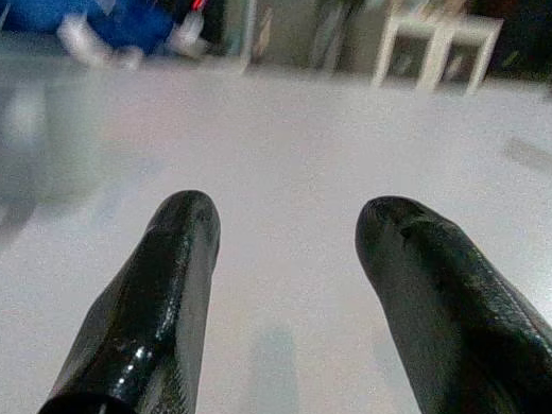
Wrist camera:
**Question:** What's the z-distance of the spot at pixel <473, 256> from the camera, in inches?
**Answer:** 2.9 in

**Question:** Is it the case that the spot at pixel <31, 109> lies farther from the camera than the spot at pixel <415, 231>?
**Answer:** Yep

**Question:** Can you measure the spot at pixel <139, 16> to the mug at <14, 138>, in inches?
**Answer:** 27.0 in

